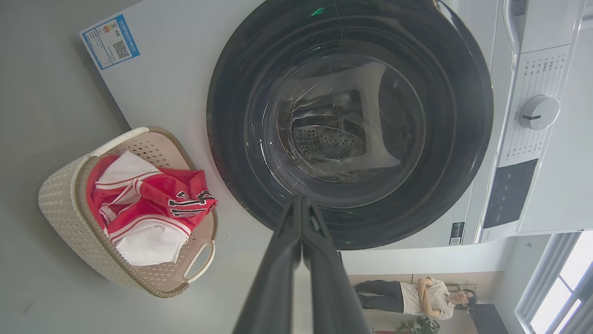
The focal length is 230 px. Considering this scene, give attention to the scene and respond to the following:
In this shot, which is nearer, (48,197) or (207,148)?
(48,197)

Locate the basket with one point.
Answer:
(60, 204)

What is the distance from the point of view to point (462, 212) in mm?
383

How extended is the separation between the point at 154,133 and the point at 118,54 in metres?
0.128

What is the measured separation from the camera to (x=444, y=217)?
39.4 centimetres

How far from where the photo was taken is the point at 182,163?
400 millimetres

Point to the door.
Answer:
[231, 92]

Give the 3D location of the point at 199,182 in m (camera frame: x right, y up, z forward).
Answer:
(-0.171, -0.034, 0.400)

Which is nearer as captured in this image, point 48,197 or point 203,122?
point 48,197

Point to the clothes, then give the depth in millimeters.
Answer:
[157, 195], 348 millimeters

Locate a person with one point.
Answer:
(416, 294)

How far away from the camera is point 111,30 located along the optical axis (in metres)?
0.318

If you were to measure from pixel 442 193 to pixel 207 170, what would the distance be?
394 mm

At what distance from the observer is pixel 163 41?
0.320 metres

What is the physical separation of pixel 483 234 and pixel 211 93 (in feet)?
1.713

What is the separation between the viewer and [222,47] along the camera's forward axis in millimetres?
318

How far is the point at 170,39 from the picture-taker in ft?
1.045

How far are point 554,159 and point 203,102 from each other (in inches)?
21.26

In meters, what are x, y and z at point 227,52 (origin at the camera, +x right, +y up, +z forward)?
(-0.097, 0.153, 0.314)

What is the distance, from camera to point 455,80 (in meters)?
0.283
